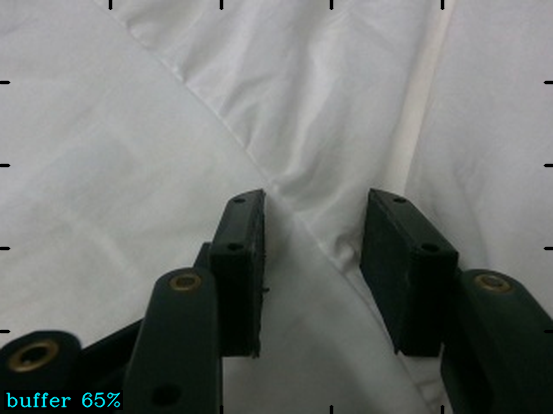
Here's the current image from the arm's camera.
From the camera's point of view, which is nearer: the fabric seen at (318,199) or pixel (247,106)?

The fabric seen at (318,199)

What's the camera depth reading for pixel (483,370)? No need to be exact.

60 mm

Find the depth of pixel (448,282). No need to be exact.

73 mm

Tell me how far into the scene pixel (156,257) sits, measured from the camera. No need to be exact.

141 mm

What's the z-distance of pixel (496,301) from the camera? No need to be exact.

65 mm

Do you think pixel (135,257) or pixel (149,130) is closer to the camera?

Pixel (135,257)

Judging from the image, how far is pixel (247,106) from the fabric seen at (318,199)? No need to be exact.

55 mm

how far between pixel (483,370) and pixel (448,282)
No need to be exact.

18 mm

